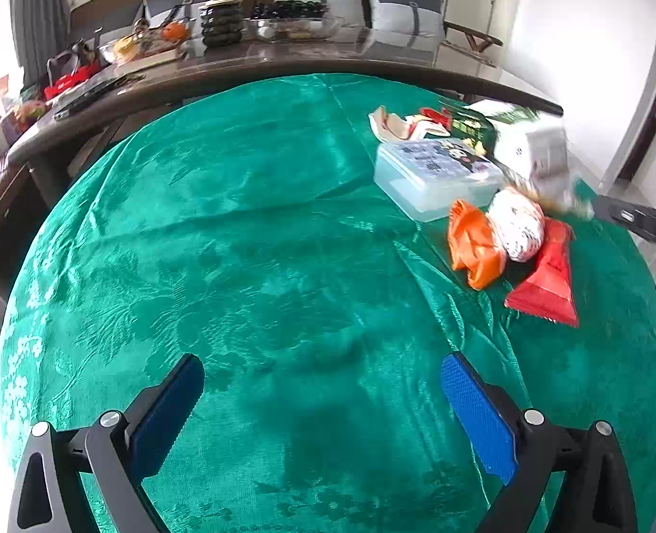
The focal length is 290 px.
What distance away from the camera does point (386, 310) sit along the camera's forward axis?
0.142 meters

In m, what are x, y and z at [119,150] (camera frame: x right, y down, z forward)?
(-0.223, -0.129, 0.239)

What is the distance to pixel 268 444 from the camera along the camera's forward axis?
0.100 meters

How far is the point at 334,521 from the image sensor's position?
0.080m

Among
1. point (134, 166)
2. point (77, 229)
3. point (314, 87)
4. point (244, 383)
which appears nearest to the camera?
point (244, 383)

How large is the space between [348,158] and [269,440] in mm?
209

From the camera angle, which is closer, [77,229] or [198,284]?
[198,284]

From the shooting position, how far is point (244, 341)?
12.8 cm

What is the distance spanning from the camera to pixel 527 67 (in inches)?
66.64

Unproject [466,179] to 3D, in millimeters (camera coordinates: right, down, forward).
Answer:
(92, -58, 173)

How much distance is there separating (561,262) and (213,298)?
19.1cm

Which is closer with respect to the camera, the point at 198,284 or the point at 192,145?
the point at 198,284

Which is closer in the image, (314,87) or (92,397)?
(92,397)

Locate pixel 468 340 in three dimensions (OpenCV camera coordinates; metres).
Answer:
(0.071, 0.037, 0.132)

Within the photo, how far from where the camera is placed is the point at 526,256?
143 millimetres

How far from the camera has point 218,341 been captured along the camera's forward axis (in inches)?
5.00

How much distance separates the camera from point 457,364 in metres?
0.098

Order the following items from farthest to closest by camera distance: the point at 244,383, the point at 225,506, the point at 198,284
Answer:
the point at 198,284 → the point at 244,383 → the point at 225,506

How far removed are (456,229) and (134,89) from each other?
48.6 cm

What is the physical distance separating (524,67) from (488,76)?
2297 millimetres

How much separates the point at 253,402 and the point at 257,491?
0.127 feet

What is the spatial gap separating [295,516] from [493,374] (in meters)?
0.110

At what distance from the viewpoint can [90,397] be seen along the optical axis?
0.099 meters
